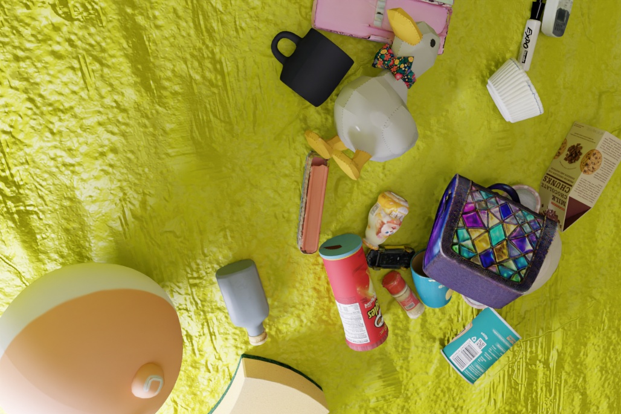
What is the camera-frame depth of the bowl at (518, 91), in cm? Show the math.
Edges: (506, 61), (536, 116)
Actual size parallel to the image plane: about 11.3 cm
Size in the image = sqrt((536 - 506)^2 + (116 - 61)^2) = 63 px
Focal length: about 550 px
Distance = focal length * actual size / size in the image = 550 * 11.3 / 63 = 98.7 cm
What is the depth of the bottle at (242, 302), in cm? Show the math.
Edges: (232, 262), (260, 344)
Actual size parallel to the image plane: about 15.9 cm
Size in the image = sqrt((260 - 232)^2 + (344 - 262)^2) = 87 px
Distance = focal length * actual size / size in the image = 550 * 15.9 / 87 = 100.5 cm
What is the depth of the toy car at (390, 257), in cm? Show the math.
Edges: (366, 255), (414, 255)
Actual size parallel to the image plane: about 9.4 cm
Size in the image = 414 - 366 = 48 px
Distance = focal length * actual size / size in the image = 550 * 9.4 / 48 = 107.7 cm
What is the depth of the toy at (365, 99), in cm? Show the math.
Edges: (432, 29), (340, 168)
Actual size parallel to the image plane: about 27.2 cm
Size in the image = sqrt((432 - 340)^2 + (168 - 29)^2) = 167 px
Distance = focal length * actual size / size in the image = 550 * 27.2 / 167 = 89.6 cm
